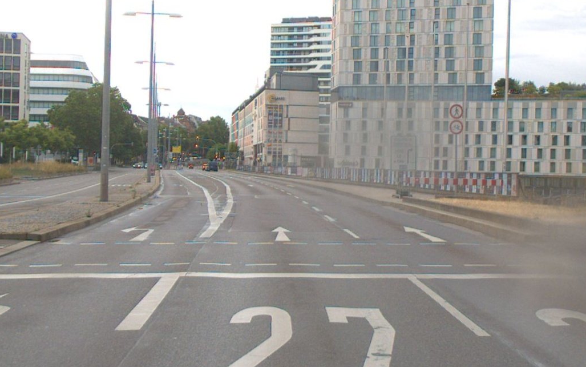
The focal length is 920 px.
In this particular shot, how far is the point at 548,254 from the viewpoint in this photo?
16244mm

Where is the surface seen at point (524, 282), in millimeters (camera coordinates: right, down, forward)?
(3095, 1259, 12328)

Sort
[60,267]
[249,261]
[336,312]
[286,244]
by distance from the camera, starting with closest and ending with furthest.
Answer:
[336,312] → [60,267] → [249,261] → [286,244]

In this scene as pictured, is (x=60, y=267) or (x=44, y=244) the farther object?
(x=44, y=244)

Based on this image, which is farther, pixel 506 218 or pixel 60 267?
pixel 506 218

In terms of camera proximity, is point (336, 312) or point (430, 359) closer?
point (430, 359)

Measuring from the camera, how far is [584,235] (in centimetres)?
1893

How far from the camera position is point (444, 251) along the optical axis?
1643 cm

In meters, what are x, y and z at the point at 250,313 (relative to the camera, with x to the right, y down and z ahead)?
(-0.44, 1.30, 9.69)

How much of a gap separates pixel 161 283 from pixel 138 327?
323 cm

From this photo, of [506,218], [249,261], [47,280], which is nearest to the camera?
[47,280]

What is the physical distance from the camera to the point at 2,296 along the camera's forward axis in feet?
36.4

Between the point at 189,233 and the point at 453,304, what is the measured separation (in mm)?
11599

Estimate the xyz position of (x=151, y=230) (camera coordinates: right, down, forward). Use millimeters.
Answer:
(-3398, 1081, 22168)

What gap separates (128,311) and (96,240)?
960cm

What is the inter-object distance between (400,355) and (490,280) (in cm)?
535

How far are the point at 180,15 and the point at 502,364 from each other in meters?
66.0

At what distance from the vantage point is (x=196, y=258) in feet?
50.1

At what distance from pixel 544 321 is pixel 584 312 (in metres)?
0.84

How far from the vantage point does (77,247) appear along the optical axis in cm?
1771

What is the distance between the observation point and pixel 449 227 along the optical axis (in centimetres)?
2325

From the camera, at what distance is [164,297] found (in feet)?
35.4

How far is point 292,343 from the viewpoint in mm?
8050
